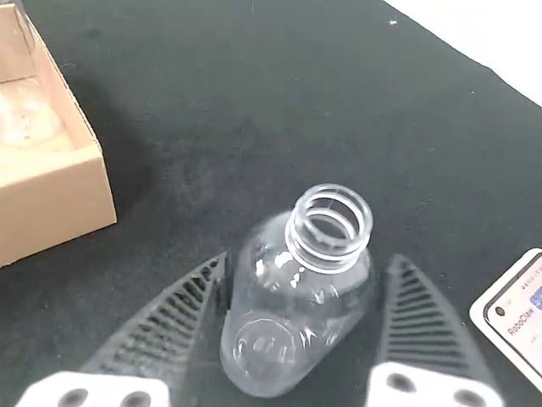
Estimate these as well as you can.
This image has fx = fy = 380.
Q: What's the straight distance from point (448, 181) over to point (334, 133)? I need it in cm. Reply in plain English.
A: Best guess: 7.9 cm.
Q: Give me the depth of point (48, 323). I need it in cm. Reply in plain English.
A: Roughly 17.2 cm.
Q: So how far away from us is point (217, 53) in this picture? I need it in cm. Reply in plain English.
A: Estimated at 29.5 cm.
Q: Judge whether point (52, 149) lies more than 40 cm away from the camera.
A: No
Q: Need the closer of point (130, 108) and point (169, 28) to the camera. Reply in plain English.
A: Closer: point (130, 108)
